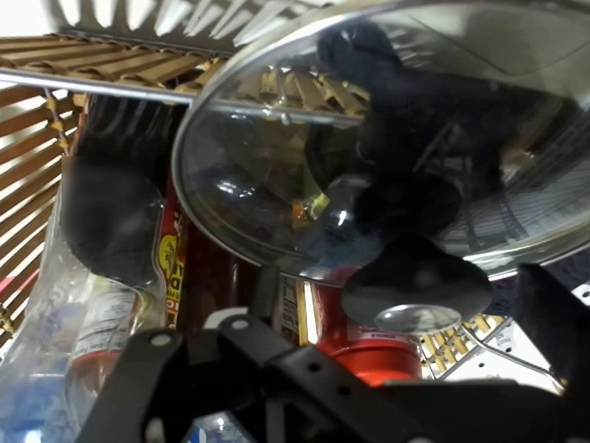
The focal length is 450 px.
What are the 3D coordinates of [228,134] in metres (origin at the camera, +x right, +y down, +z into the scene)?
(-0.024, -0.031, 0.164)

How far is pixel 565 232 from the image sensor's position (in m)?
0.197

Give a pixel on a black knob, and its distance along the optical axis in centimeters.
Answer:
[416,280], 14.7 centimeters

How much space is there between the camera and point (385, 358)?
0.861 feet

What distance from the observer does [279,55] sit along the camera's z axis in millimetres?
132

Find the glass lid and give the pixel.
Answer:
(263, 159)

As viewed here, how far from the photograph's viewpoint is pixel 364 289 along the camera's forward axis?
0.155 m

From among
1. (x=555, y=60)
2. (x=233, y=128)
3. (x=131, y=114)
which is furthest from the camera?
(x=131, y=114)

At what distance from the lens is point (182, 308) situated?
0.233 metres

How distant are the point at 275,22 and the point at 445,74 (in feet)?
0.414

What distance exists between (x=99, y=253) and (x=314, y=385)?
130 mm

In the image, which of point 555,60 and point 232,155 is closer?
point 555,60

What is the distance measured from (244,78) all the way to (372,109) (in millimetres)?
44

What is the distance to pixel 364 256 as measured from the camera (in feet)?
0.693

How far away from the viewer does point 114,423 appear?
0.084m

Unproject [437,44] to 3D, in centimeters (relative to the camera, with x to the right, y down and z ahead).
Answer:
(4.2, -5.2, 13.0)

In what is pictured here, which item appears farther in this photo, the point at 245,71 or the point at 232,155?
the point at 232,155

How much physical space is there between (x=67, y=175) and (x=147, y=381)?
13.1 cm

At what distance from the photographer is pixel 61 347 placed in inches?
6.49
